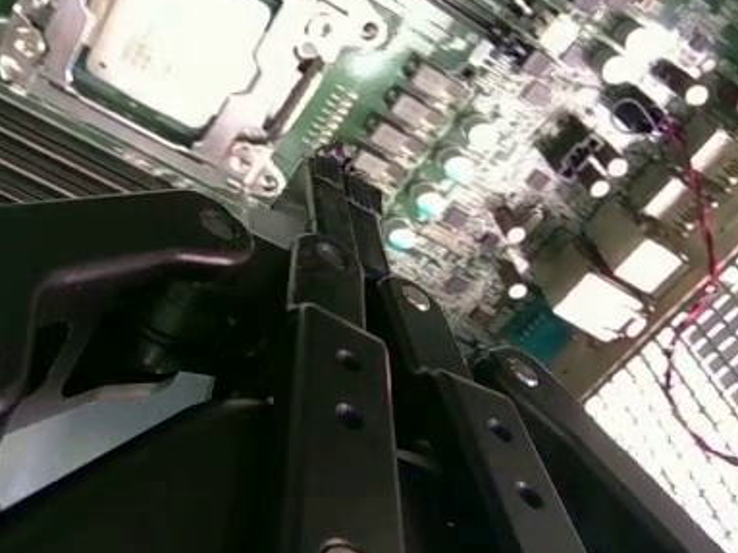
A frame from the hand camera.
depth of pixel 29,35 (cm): 19.8
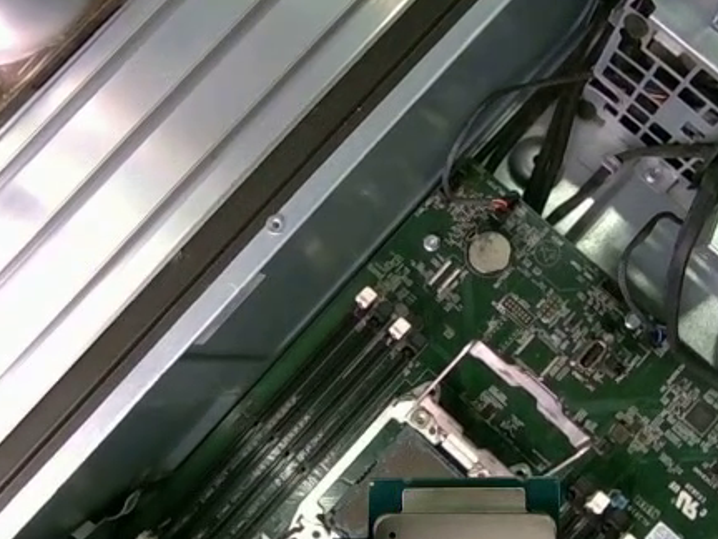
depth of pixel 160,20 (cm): 37.3
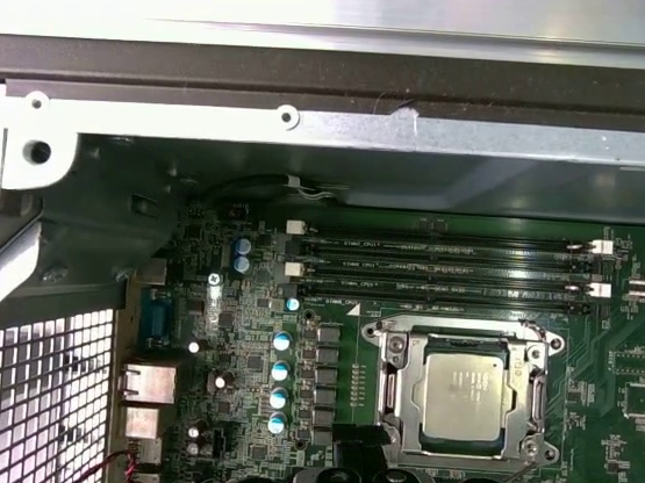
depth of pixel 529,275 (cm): 23.2
